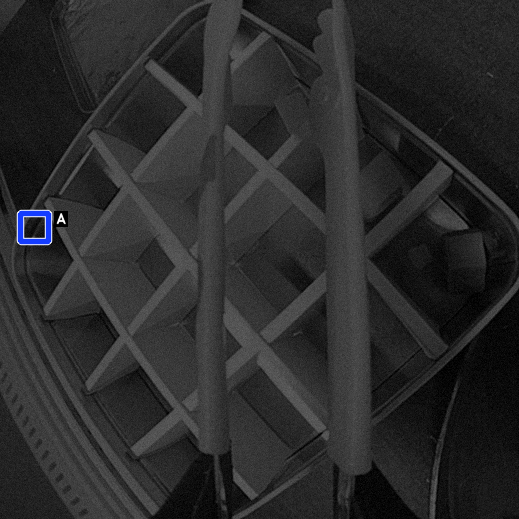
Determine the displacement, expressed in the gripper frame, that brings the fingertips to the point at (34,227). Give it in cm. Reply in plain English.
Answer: 13.7 cm to the left, 3.2 cm up and 10.2 cm forward, relative to the hand.
